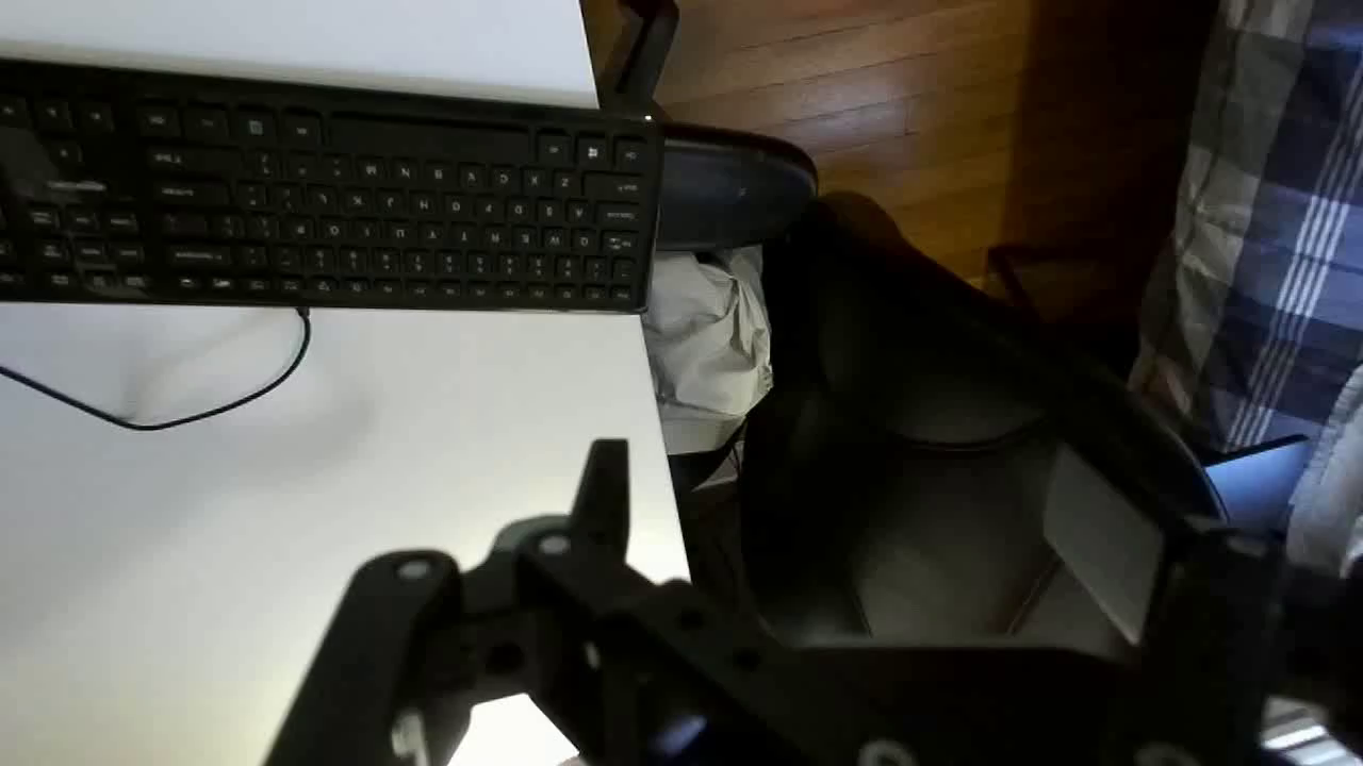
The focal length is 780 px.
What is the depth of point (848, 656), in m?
0.09
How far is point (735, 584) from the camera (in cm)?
103.8
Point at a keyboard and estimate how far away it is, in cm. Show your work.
Position in the image: (206, 189)
Opposite edges: (325, 305), (331, 87)
Size in the image = √((331 - 325)² + (305 - 87)²) = 218 px
Physical size ≈ 13.4 cm
Distance from the camera = focal length · physical size / size in the image = 780 · 13.4 / 218 = 47.9 cm
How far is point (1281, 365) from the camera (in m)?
0.99
